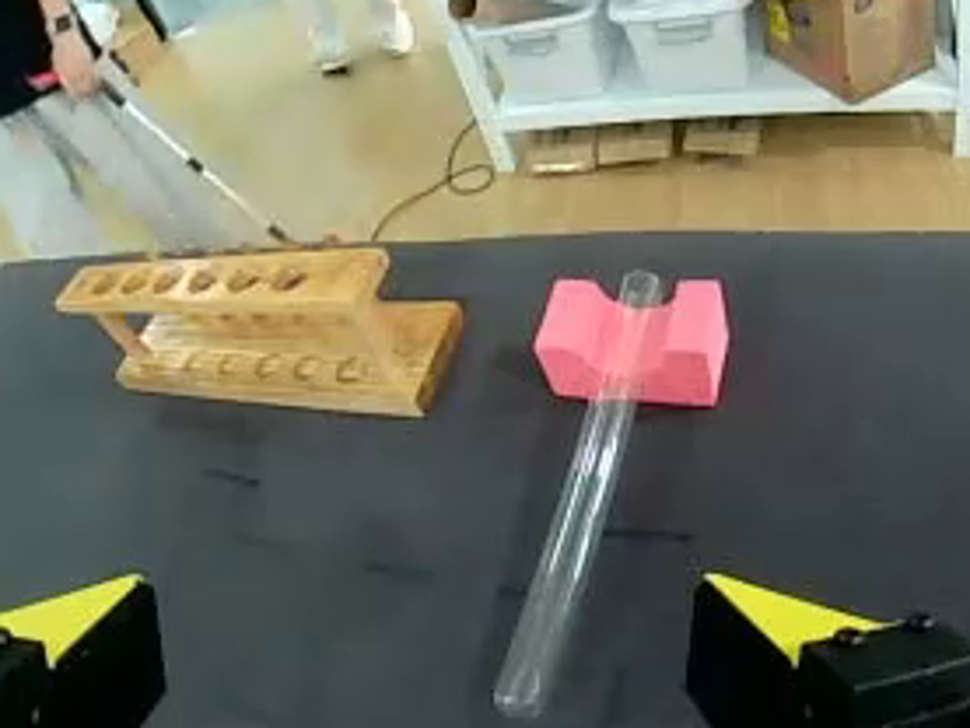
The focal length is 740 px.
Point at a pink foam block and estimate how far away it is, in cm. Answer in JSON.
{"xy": [688, 337], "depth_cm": 29.7}
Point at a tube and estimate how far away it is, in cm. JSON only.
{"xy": [555, 589], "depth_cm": 27.1}
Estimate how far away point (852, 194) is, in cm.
136.6
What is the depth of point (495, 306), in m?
0.411
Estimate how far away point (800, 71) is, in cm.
140.8
